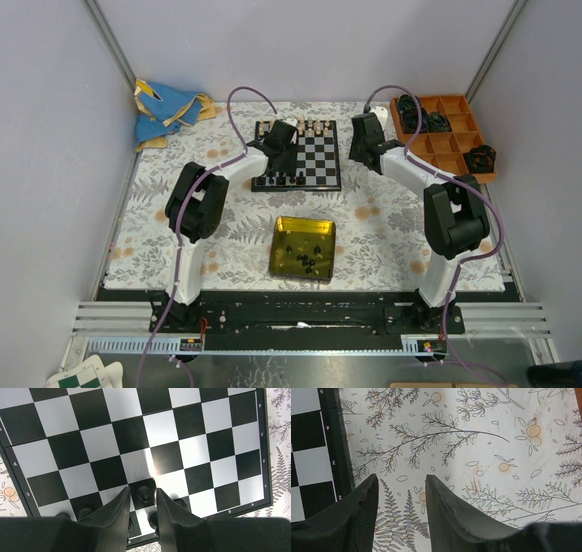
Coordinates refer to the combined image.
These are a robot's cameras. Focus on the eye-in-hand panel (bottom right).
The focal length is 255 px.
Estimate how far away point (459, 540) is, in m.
0.061
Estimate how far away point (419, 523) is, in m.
0.241
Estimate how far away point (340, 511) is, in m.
0.089
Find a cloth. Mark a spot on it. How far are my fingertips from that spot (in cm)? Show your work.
Where the fingertips would meet: at (402, 481), depth ~ 14.9 cm
Cloth: at (458, 423), depth ~ 23.6 cm
Ahead = object depth - fingertip depth = 23.6 - 14.9 = 8.7 cm
Right of the fingertips ~ 5.2 cm
Down from the fingertips ~ -4.3 cm
Total distance = sqrt(ahead**2 + right**2 + down**2) = sqrt(8.7**2 + 5.2**2 + (-4.3)**2) = 11.0 cm
